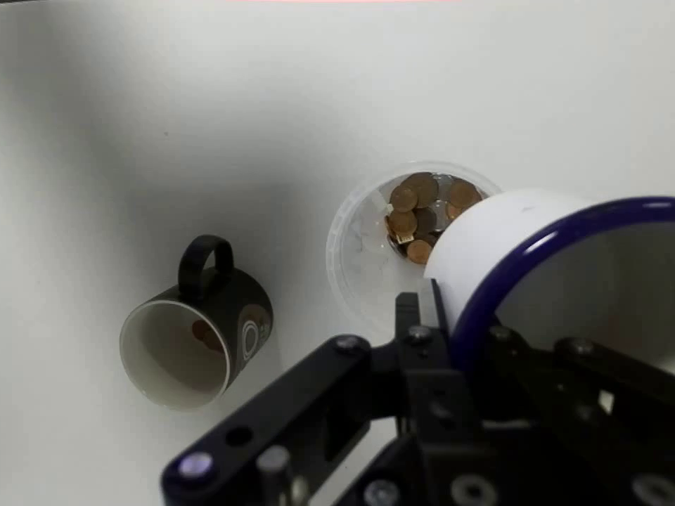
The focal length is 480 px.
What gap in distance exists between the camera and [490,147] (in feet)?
1.15

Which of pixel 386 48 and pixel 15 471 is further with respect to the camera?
pixel 15 471

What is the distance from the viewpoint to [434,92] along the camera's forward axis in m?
0.35

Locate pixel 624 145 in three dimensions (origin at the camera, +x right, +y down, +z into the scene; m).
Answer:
(0.197, -0.074, 0.329)

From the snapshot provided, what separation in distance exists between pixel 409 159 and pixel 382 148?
0.02 metres

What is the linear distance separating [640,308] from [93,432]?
1.724 feet

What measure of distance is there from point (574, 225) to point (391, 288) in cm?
27.9

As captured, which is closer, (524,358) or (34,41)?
(524,358)

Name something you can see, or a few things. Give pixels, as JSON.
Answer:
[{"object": "translucent plastic cup", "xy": [359, 259]}]

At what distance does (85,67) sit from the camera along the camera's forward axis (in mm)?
407

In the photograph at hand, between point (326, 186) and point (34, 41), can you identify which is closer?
point (326, 186)

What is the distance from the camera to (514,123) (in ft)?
1.12

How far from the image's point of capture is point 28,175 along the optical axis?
447 millimetres

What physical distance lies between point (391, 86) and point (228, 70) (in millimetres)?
130

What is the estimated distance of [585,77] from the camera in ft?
1.06

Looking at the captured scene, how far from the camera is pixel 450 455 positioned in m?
0.08

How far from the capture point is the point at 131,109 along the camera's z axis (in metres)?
0.41

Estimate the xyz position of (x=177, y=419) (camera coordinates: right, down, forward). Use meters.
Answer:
(-0.159, 0.167, 0.482)
